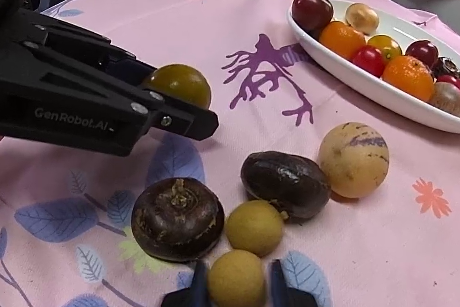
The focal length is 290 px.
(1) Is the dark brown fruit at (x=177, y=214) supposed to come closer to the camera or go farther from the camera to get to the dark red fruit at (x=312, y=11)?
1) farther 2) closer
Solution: 1
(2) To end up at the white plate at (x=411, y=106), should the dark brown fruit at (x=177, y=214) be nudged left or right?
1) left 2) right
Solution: 2
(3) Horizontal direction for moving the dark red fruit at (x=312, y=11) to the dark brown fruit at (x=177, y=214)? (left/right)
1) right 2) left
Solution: 2
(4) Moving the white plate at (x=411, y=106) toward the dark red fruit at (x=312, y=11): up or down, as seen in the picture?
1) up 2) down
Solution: 1
